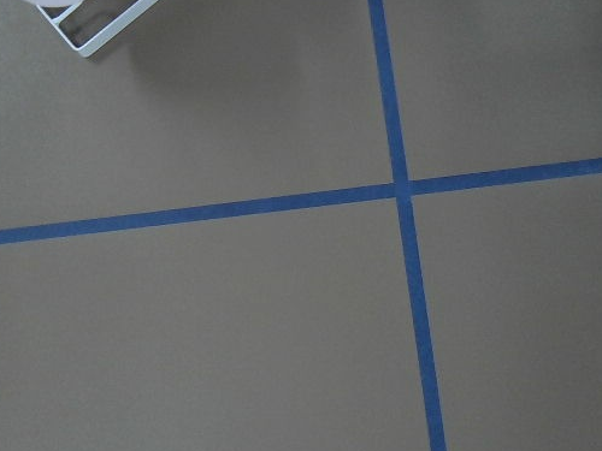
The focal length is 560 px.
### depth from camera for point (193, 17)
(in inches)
Around 15.0 in

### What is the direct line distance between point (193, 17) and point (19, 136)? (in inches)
Around 5.7 in

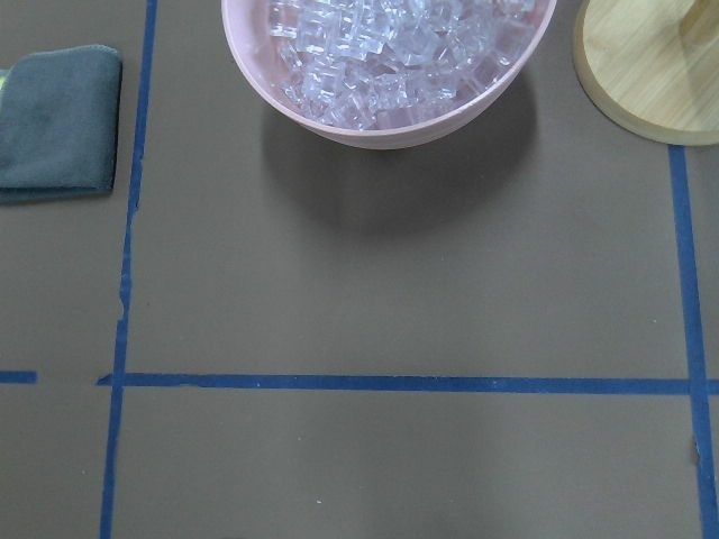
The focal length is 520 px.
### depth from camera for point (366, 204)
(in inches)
Around 14.9 in

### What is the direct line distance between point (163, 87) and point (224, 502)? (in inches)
Around 12.8 in

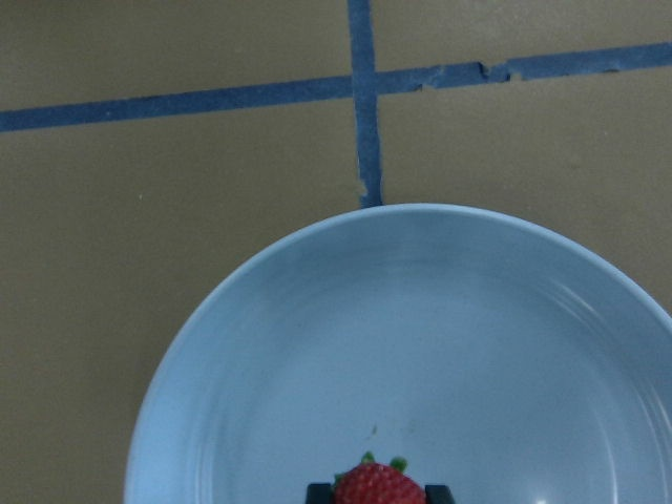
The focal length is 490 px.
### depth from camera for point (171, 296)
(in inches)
Around 7.9 in

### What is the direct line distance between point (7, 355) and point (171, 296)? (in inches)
Around 3.0 in

